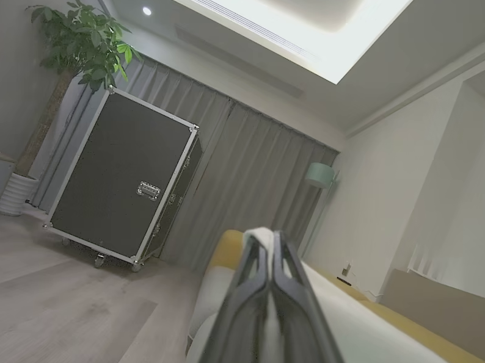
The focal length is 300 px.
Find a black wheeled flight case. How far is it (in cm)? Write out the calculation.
Location: (124, 179)
Opposite edges: (94, 250), (160, 108)
Size in the image = √((160 - 94)² + (250 - 108)²) = 157 px
Physical size ≈ 115.7 cm
Distance = focal length · physical size / size in the image = 300 · 115.7 / 157 = 221.1 cm
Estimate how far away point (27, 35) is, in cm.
216.0
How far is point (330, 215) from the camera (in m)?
3.029
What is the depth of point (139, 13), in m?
3.000
